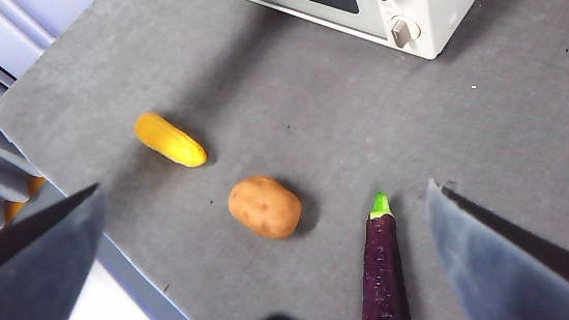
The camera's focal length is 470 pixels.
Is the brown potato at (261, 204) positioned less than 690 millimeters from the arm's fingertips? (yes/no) yes
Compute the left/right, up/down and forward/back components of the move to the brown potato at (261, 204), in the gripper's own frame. left 13 millimeters; down 217 millimeters; forward 326 millimeters
